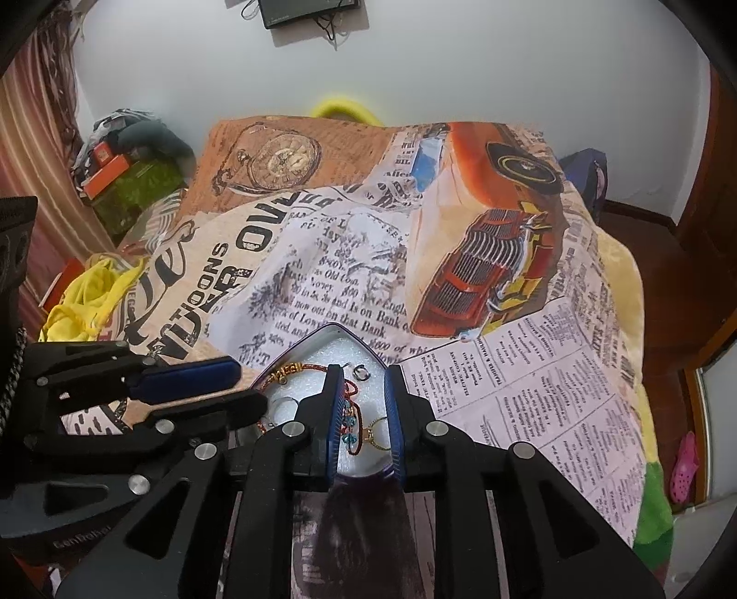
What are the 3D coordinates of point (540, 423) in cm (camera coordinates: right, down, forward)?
(10.8, 7.1, 13.4)

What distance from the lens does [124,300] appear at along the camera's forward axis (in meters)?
0.260

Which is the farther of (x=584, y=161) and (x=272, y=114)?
(x=272, y=114)

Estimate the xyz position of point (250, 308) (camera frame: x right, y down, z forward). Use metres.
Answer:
(-0.084, 0.003, 0.209)

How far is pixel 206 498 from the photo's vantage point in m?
0.048

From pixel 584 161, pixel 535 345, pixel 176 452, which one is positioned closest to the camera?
pixel 176 452

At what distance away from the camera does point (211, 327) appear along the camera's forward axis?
0.672 ft

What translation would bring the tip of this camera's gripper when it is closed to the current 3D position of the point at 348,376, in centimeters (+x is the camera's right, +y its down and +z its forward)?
(-0.8, 0.5, 3.5)

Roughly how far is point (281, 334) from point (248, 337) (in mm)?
26

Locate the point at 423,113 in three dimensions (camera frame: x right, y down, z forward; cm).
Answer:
(27.1, -81.4, 99.3)

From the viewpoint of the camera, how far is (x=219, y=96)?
98.8cm

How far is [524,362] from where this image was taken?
16.2 centimetres

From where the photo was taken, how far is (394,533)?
11.2 centimetres

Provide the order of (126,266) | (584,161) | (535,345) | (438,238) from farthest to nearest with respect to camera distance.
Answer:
(584,161) → (126,266) → (438,238) → (535,345)

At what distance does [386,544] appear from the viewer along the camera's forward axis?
10.8 centimetres

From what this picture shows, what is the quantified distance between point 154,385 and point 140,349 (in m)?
0.152

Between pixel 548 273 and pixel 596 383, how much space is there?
0.368 ft

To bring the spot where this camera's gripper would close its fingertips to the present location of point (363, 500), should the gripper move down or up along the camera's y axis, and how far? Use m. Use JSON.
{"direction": "down", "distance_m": 0.071}

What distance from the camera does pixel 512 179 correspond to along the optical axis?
0.372 meters

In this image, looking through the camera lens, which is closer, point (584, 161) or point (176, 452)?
point (176, 452)

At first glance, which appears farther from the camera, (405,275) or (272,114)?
(272,114)

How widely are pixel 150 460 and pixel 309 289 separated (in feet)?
0.571

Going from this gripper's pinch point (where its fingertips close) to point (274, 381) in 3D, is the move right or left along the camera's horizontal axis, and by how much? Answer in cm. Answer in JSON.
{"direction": "left", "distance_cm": 5.4}

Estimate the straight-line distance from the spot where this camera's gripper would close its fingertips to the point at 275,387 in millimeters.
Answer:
68

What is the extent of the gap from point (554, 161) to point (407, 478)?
1.861 ft

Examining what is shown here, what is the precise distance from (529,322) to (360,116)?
1.184 meters

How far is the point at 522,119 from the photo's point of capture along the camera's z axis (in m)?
0.886
